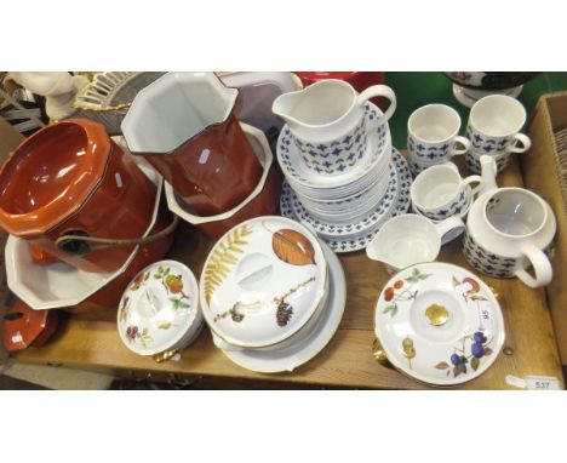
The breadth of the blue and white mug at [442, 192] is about 11 centimeters.
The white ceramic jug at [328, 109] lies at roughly 87 centimeters from the camera.
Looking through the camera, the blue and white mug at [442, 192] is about 93 centimeters away.
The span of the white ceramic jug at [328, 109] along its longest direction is 16 centimeters.
